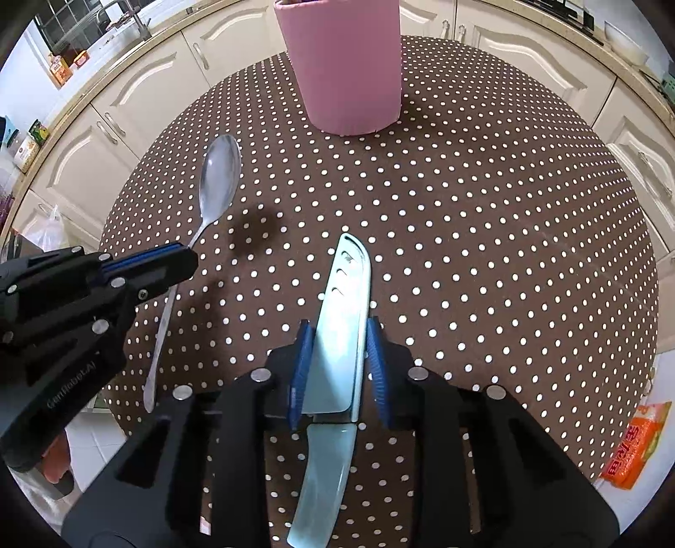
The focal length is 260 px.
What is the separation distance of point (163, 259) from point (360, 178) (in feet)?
0.45

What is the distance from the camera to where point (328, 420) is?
115 millimetres

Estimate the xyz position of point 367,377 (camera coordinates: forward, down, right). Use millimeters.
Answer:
(128, 62, 15)

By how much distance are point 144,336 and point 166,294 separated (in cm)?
4.0

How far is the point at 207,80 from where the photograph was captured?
0.77 m

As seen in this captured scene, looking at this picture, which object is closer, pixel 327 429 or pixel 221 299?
pixel 327 429

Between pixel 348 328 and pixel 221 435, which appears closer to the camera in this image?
pixel 221 435

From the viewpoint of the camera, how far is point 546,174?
161 millimetres

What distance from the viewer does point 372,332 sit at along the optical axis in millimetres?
108

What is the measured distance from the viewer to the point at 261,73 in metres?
0.27

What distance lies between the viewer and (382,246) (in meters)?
0.16

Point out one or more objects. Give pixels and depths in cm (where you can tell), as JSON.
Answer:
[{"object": "orange packet", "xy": [636, 447]}, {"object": "pale blue sheathed knife", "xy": [341, 312], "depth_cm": 13.4}]

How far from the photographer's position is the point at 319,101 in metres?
0.15

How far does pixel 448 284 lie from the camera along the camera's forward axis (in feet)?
0.47

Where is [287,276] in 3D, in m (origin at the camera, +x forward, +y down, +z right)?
(0.157, 0.010, -0.032)

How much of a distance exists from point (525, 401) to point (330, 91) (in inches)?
8.86

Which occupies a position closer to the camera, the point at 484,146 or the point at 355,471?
the point at 355,471

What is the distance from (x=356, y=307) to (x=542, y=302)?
0.397 ft
